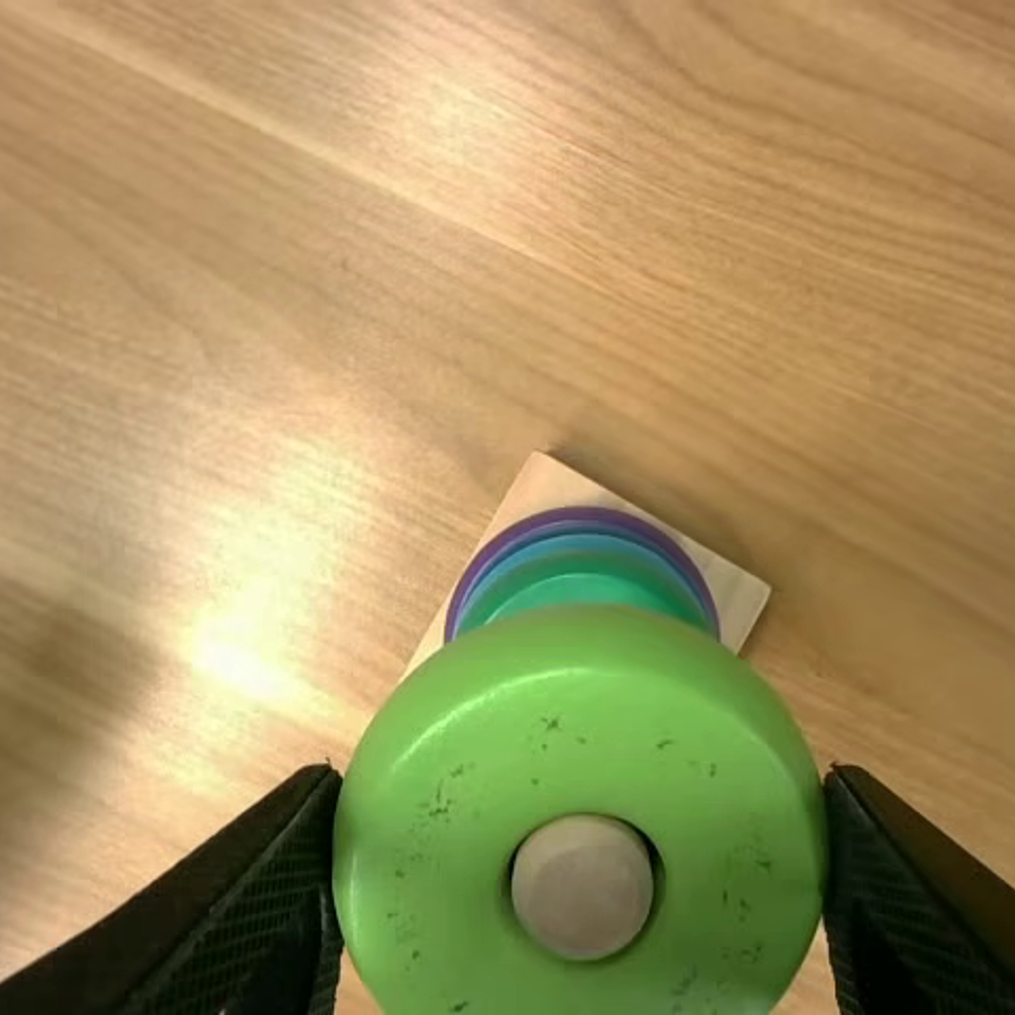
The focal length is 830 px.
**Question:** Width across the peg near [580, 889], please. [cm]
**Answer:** 1.4 cm.

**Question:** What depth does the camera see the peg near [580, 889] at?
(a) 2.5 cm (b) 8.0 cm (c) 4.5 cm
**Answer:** b

